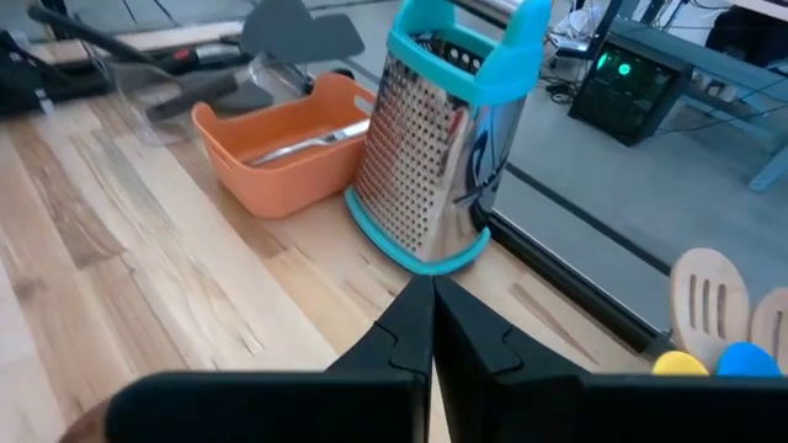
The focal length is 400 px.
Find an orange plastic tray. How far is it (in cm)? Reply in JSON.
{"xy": [280, 186], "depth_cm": 39.0}
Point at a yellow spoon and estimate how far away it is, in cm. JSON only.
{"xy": [677, 363], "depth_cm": 26.5}
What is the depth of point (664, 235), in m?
1.952
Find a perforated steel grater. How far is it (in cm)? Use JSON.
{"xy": [458, 80], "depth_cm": 28.3}
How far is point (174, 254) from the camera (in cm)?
38.3
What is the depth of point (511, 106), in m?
0.313
